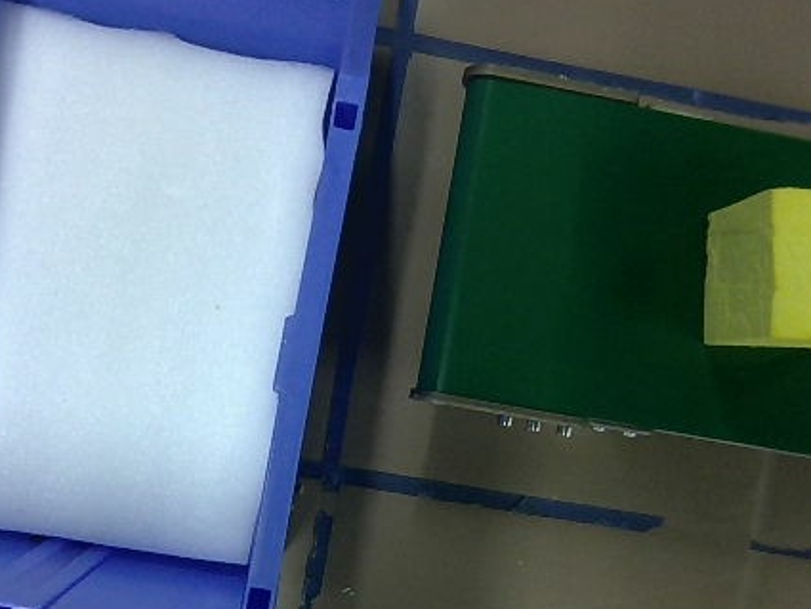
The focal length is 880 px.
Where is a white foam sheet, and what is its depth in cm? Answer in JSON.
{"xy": [145, 165], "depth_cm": 44.1}
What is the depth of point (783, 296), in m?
0.345
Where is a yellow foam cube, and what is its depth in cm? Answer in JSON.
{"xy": [808, 264], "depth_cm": 34.3}
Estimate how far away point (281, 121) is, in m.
0.444
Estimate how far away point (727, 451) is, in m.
0.485
